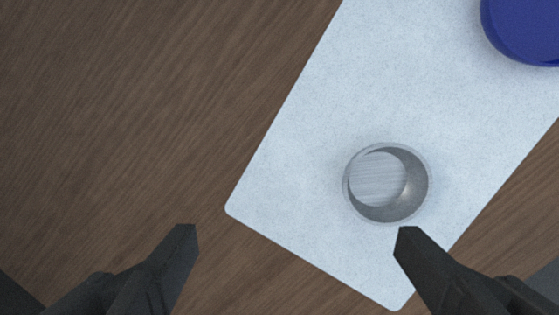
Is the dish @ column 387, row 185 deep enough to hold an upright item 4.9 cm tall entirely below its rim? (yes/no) No
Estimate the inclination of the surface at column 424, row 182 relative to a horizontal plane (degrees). 82 degrees
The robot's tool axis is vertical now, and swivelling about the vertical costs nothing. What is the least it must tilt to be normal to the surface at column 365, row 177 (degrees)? 0 degrees
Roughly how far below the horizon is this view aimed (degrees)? 81 degrees
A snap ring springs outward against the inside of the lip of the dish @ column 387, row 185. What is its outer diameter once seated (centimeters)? 7.2 cm
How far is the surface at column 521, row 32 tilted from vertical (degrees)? 90 degrees
